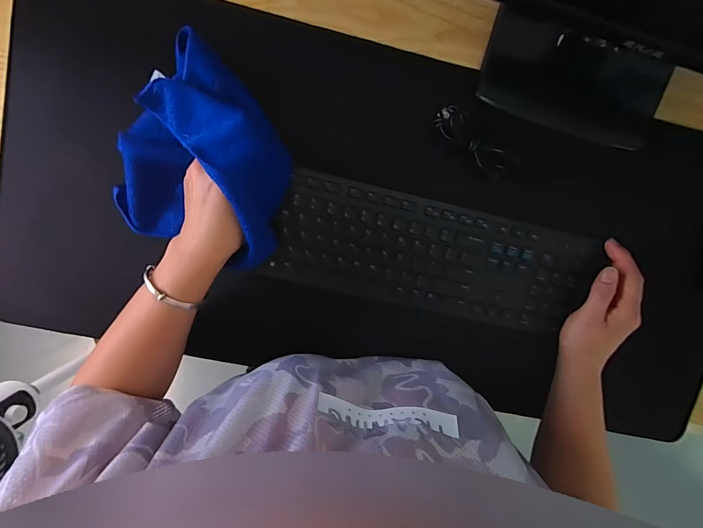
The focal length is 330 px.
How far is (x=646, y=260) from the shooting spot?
0.56 metres

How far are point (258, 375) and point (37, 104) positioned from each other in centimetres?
38.5

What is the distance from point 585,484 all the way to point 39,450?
0.53 metres

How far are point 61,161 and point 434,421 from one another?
485 millimetres

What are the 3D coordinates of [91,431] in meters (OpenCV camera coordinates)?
(-0.211, 0.136, 0.264)

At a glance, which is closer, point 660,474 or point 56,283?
point 56,283

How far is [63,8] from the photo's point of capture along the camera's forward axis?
345 mm

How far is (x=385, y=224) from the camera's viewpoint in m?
0.37

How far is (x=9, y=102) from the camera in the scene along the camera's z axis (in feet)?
1.15

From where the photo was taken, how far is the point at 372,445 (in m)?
0.25

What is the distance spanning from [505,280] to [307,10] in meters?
0.38

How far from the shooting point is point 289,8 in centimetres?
35.4

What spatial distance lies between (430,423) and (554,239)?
0.857 feet

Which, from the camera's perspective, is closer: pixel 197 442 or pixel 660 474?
pixel 197 442

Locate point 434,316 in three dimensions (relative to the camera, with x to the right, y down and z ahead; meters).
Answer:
(0.097, 0.061, 0.385)

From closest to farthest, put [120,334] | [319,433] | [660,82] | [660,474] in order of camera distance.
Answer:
[319,433], [120,334], [660,82], [660,474]

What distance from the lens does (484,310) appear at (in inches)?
15.43

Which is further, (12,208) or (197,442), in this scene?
(12,208)

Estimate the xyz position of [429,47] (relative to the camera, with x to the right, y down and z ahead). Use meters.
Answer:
(0.087, -0.244, 0.366)

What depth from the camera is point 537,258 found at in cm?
38.3

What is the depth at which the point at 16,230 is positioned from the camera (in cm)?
37.2

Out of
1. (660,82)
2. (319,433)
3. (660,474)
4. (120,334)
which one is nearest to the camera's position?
(319,433)

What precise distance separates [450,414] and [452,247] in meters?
0.18
